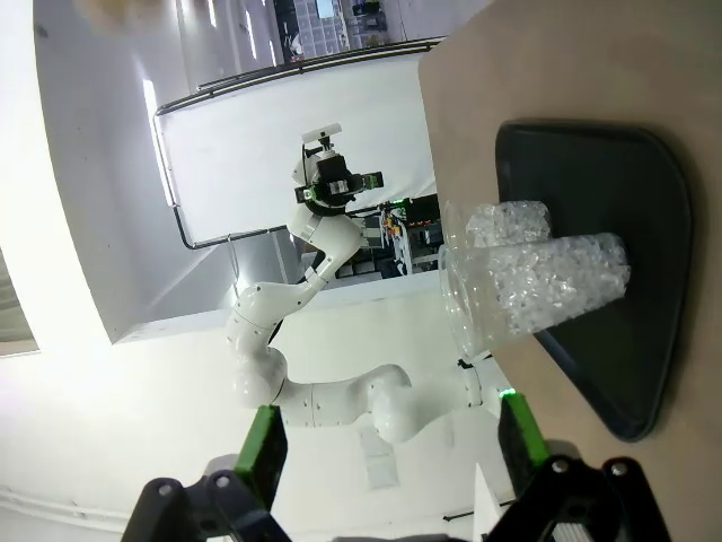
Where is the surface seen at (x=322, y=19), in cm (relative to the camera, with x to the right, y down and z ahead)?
(-66.3, -439.1, 572.5)

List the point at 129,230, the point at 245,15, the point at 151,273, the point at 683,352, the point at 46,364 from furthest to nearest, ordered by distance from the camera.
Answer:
the point at 245,15 → the point at 151,273 → the point at 129,230 → the point at 46,364 → the point at 683,352

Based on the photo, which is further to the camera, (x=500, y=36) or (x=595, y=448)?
(x=500, y=36)

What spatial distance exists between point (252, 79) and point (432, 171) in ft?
3.995

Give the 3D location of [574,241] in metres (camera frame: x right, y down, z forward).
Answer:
(0.166, -0.032, 0.282)

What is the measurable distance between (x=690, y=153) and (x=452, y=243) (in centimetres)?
71.0

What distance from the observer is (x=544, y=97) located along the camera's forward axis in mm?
352

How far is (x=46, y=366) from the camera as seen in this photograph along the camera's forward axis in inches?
80.37

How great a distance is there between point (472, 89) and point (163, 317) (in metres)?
2.799

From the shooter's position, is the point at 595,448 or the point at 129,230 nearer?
the point at 595,448

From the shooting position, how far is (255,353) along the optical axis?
2.643ft

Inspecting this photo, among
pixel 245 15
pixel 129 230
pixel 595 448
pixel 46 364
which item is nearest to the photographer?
pixel 595 448

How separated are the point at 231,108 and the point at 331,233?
70.96 inches

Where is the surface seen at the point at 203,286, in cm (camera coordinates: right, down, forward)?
(-144.4, 3.4, 348.7)

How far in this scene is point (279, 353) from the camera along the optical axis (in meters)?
0.874

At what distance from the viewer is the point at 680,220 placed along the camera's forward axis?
20.5 centimetres

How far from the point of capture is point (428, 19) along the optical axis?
340.0cm

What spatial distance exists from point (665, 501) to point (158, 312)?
3028mm

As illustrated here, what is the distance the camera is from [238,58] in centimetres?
509.0

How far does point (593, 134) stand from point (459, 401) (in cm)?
72.9

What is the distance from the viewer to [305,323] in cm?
189.4

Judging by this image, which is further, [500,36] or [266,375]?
[266,375]

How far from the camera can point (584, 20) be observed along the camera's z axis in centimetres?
24.1
